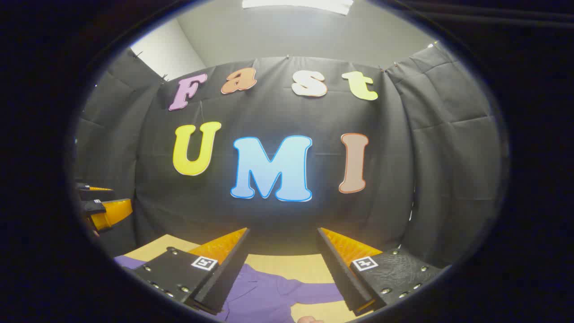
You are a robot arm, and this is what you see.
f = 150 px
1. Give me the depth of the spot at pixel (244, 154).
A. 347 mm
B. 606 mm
B.
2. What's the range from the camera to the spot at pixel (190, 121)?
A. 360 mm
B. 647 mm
B.
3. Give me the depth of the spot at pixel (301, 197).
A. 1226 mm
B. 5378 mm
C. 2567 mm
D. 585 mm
D.
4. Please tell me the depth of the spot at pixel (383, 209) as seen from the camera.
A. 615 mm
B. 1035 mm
A.
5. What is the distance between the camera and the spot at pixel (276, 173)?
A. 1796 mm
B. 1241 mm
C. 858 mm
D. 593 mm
D.
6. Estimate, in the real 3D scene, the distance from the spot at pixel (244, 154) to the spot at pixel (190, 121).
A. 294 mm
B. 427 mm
B.
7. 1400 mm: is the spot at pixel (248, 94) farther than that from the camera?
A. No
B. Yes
A.
